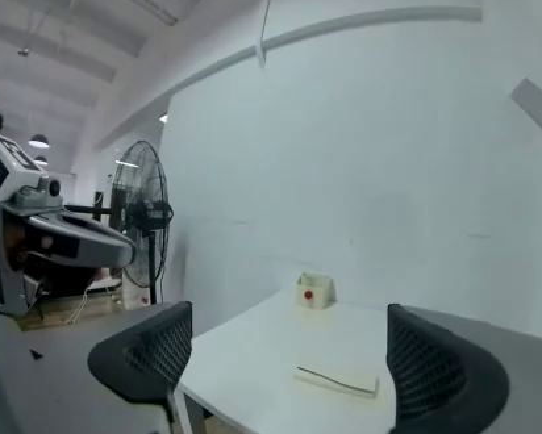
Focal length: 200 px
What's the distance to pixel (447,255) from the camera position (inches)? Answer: Maybe 22.8 in.
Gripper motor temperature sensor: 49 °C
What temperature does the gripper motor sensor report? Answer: The gripper motor sensor reports 49 °C.
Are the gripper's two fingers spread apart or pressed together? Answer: Spread apart
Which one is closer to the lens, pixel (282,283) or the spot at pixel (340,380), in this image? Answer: I'd say the spot at pixel (340,380).
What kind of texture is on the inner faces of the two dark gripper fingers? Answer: They have a raised, grid-like pattern of small bumps or ridges.
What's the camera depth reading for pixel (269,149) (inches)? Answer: That's 40.0 in.
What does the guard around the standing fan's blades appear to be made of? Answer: It appears to be made of thin metal wire.
